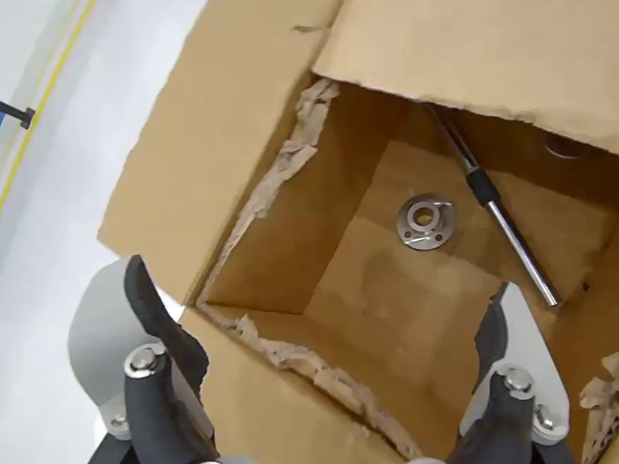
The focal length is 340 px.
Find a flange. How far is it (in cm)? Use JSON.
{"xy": [426, 222], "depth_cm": 33.1}
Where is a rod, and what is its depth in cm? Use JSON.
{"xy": [511, 230], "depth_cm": 28.8}
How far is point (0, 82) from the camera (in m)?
1.899
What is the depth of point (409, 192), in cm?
34.3
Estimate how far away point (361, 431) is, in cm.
17.7
